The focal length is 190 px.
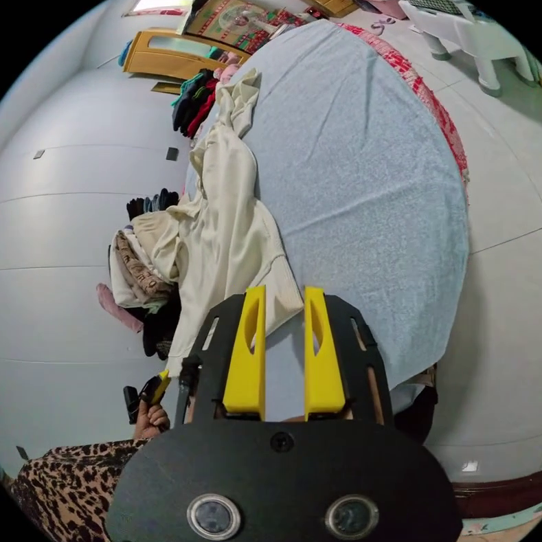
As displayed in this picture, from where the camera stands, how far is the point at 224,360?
0.071 meters

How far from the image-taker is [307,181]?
0.631ft

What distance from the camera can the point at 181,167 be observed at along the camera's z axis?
158.9 cm

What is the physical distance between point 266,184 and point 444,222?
0.223 meters

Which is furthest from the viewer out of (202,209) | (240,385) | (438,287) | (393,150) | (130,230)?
(130,230)

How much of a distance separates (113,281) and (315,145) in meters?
0.889

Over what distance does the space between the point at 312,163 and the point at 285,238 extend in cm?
8.8

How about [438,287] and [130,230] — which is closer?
[438,287]

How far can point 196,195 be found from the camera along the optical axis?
26.06 inches

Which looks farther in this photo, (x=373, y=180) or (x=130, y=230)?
(x=130, y=230)

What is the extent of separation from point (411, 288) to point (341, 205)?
0.091 m

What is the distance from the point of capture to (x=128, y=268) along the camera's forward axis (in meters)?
0.692

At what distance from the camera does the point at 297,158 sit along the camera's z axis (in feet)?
0.674

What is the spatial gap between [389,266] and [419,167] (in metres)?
0.078

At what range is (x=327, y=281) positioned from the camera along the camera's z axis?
0.548 feet

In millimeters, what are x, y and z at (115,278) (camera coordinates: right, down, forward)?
(-669, 9, 677)

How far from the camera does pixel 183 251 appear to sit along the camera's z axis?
70.7 centimetres

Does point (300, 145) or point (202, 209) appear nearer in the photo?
point (300, 145)

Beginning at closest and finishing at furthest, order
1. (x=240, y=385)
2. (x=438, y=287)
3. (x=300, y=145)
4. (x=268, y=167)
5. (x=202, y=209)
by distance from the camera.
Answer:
1. (x=240, y=385)
2. (x=438, y=287)
3. (x=300, y=145)
4. (x=268, y=167)
5. (x=202, y=209)

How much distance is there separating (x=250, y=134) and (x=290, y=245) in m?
0.268

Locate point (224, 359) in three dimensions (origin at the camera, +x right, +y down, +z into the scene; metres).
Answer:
(-0.020, 0.035, 0.072)

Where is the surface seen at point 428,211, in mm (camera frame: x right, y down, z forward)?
(102, -43, 98)

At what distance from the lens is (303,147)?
198 mm
